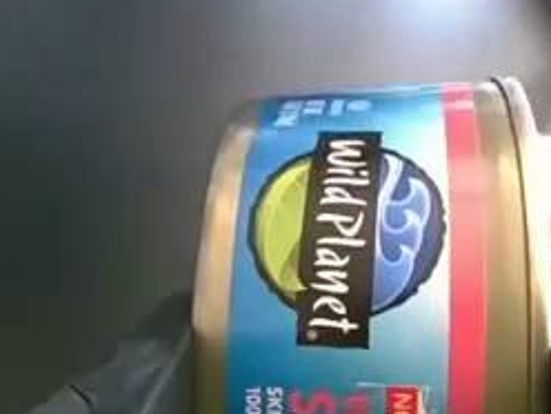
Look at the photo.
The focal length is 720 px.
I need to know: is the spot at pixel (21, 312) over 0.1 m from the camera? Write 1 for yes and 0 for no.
1
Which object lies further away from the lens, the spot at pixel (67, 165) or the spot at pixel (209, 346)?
The spot at pixel (67, 165).
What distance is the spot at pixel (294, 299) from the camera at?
About 0.087 m.
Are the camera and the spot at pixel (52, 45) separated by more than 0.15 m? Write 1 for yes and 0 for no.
1
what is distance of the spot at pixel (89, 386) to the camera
About 0.075 m.
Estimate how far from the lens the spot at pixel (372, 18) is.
About 0.406 m.
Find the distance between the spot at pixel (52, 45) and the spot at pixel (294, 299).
About 0.223 m.
